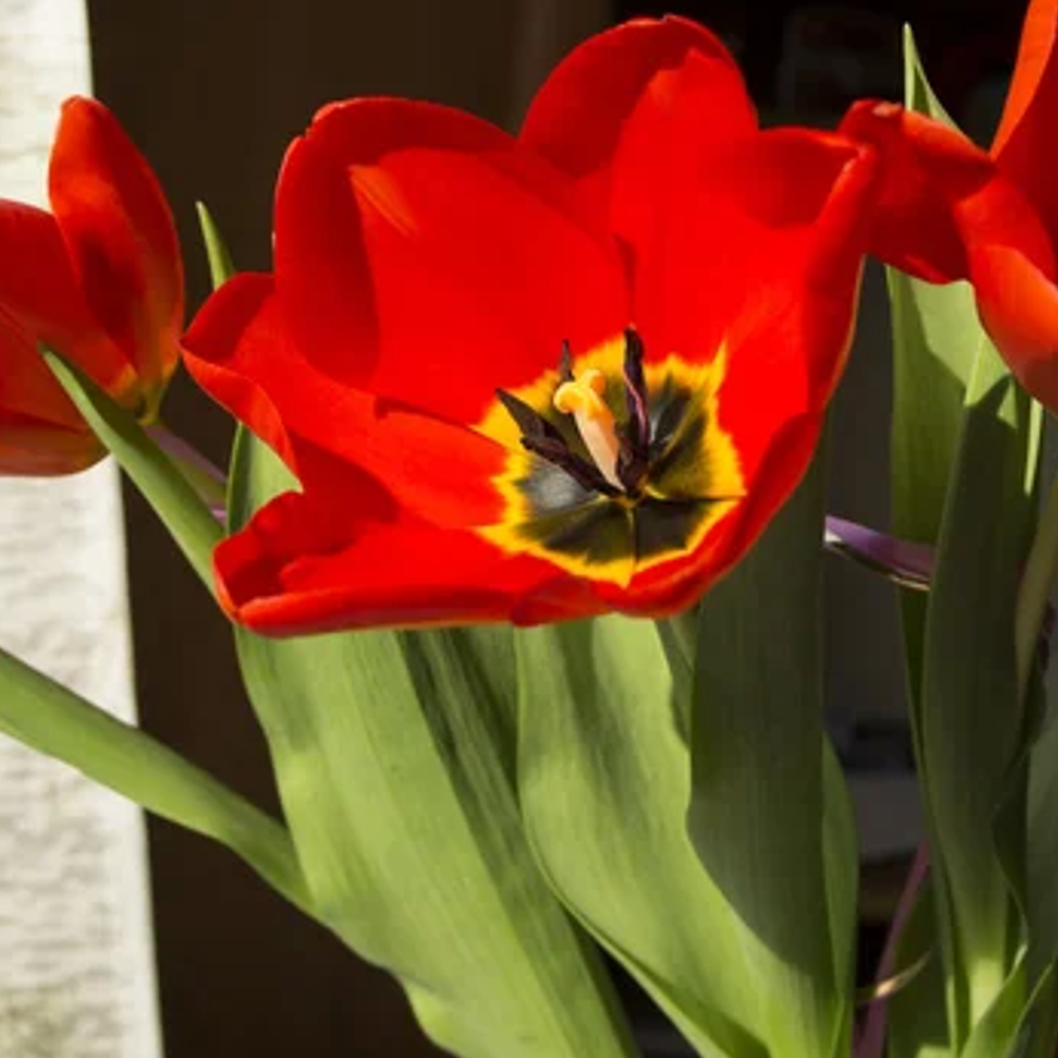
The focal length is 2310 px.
Query: how far is the long green leaf at pixel (x=976, y=689) from the red petal at pixel (x=377, y=576) in real life
Give it in m.
Result: 0.12
Query: What's the distance from my viewpoint to the long green leaf at pixel (x=976, y=689), in m?
Result: 0.45
Query: distance from camera to the red petal at pixel (x=377, y=576), in m?
Result: 0.41
Query: please estimate depth for the surface at (x=576, y=117)
Give it in m.
Result: 0.43
